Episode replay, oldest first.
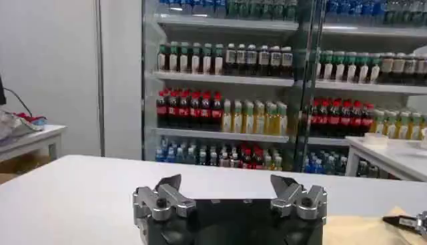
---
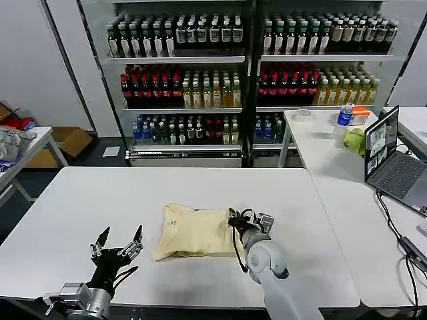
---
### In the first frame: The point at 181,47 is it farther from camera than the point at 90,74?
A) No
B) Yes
A) No

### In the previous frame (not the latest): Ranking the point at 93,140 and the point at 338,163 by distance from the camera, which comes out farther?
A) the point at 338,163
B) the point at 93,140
B) the point at 93,140

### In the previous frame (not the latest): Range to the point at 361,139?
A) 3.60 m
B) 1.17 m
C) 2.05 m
B) 1.17 m

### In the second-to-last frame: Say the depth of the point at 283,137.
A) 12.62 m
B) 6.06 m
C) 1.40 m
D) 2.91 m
C) 1.40 m

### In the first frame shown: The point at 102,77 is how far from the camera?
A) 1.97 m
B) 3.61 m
A) 1.97 m

